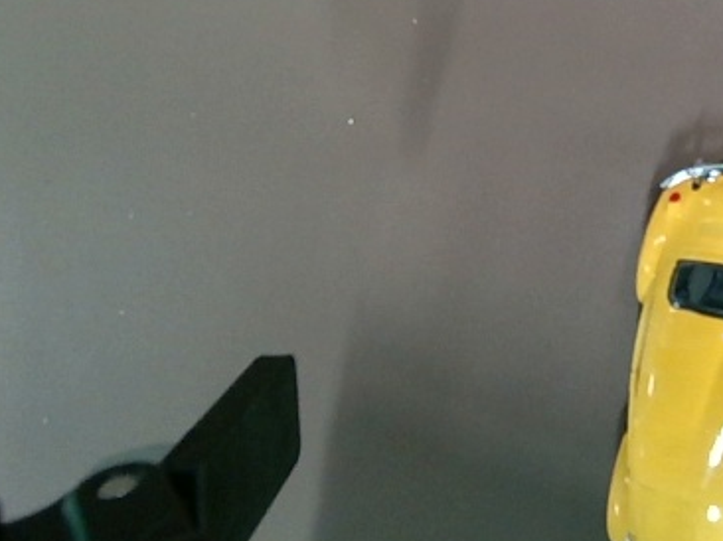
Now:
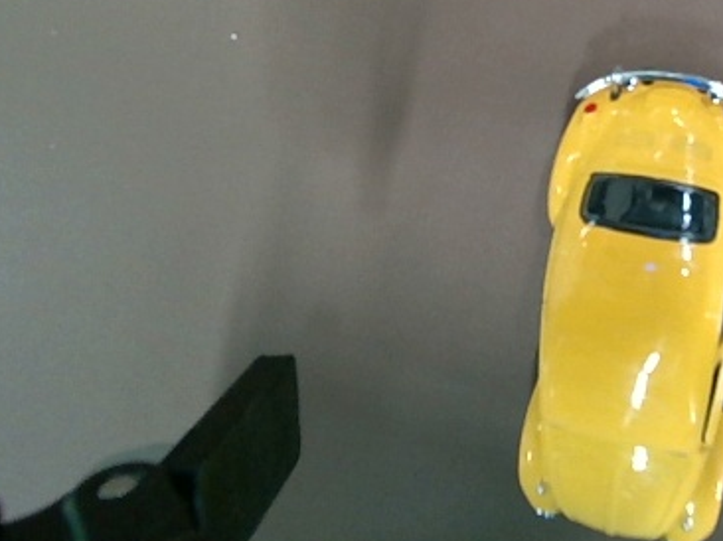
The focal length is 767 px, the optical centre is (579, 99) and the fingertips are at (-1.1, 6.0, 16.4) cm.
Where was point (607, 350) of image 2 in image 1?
[689, 417]
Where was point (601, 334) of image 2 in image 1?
[684, 403]
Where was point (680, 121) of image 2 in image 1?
out of view
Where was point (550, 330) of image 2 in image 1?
[638, 397]
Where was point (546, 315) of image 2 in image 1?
[635, 383]
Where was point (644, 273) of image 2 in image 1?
out of view
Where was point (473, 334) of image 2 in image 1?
[563, 392]
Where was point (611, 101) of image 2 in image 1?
[693, 192]
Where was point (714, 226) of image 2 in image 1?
out of view
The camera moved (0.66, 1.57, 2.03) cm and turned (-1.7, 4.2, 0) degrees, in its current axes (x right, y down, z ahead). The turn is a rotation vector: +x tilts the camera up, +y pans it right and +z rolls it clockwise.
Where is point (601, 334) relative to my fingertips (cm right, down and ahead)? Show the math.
In image 1: (684, 403)
Lens distortion: small
Corrected for the turn = (684, 403) rotated by (1.7, -4.2, 0) degrees = (626, 375)
Disparity in y = 375 - 334 = 41 px
Pixels from centre = 375 - 99 = 276 px
Depth = (focal length * move down - pixels from centre * move ahead) / disparity = (767 * 1.57 - 276 * 2.03) / 41 = (1204.19 - 560.28) / 41 = 643.91 / 41 = 15.7 cm
Right of the camera = (x - centre x) * depth / focal length = (601 - 579) * 15.7 / 767 = 0.5 cm
Down from the camera = (y - centre y) * depth / focal length = (334 - 99) * 15.7 / 767 = 4.8 cm
Offset = (right, down, depth) - fingertips = (0.5, 4.8, 15.7) - (-1.1, 6.0, 16.4) = (1.6, -1.2, -0.7) cm
Between the fingers? maybe
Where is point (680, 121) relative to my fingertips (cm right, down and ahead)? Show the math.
In image 1: out of view, so can't triangulate
Estimated depth ≈ 15.5 cm
Right of the camera = (x - centre x) * depth / focal length = (680 - 579) * 15.5 / 767 = 2.0 cm
Down from the camera = (y - centre y) * depth / focal length = (121 - 99) * 15.5 / 767 = 0.4 cm
Offset = (right, down, depth) - fingertips = (2.0, 0.4, 15.5) - (-1.1, 6.0, 16.4) = (3.1, -5.6, -0.9) cm
Between the fingers? no
